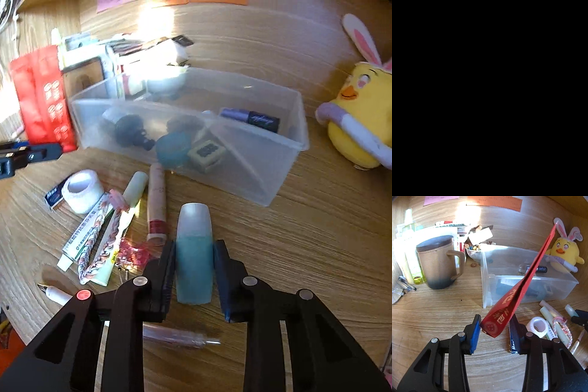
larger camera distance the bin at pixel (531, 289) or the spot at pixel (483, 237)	spot at pixel (483, 237)
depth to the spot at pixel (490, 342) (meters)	0.136
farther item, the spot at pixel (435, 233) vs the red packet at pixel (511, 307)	spot at pixel (435, 233)
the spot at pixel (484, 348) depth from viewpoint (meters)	0.129
